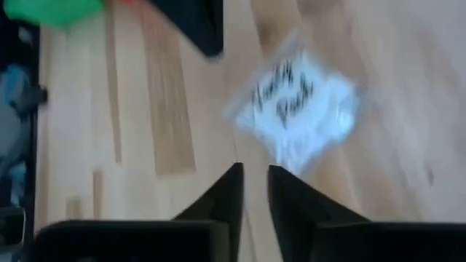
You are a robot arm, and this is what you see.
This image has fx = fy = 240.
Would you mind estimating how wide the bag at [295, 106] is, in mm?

96

